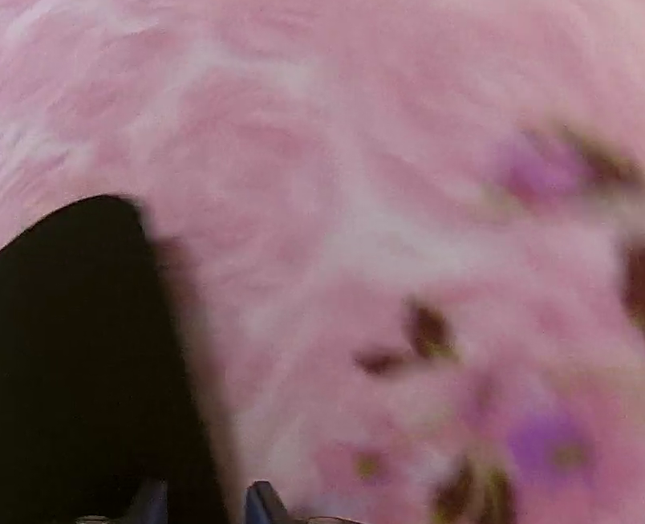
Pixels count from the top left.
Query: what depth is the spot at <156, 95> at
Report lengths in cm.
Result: 31.4 cm.
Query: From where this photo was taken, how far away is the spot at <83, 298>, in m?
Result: 0.215 m.
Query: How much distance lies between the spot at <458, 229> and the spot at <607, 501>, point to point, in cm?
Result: 9.5 cm.
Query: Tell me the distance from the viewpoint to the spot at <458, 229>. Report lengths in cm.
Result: 19.1 cm.
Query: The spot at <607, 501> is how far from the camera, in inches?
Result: 5.3 in.
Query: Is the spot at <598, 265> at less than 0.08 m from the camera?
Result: No.
